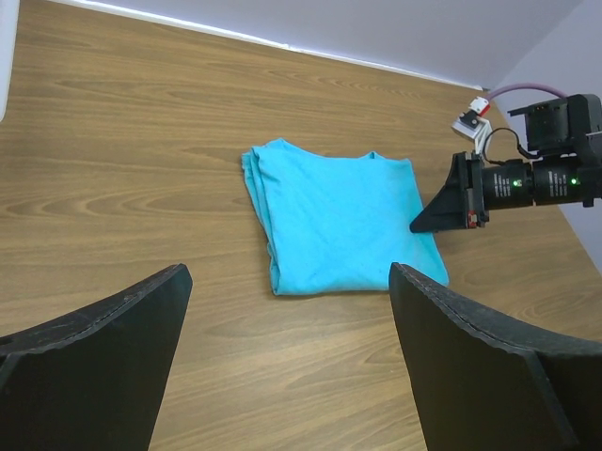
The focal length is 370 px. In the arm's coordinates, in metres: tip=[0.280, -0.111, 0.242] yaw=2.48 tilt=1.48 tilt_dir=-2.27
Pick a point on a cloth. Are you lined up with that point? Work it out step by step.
Cloth: pixel (335, 216)
Where the gripper would land if it went straight down: (196, 381)
Gap right in the picture ≈ 0.141 m
Gap up in the picture ≈ 0.209 m
Picture right, in the arm's axes = (cos(yaw), sin(yaw)) = (cos(2.48), sin(2.48)) = (-0.789, 0.614)
Picture up, in the arm's axes = (-sin(yaw), cos(yaw)) = (-0.614, -0.789)
Move = gap right × picture right + gap up × picture up = 0.141 × (-0.789, 0.614) + 0.209 × (-0.614, -0.789) = (-0.240, -0.078) m
New position = tip + move = (0.280, -0.111) + (-0.240, -0.078) = (0.040, -0.189) m
Distance to move = √((-0.240)² + (-0.078)²) = 0.252 m
Lined up (within 0.02 m)? 0.252 ≥ 0.02, so no
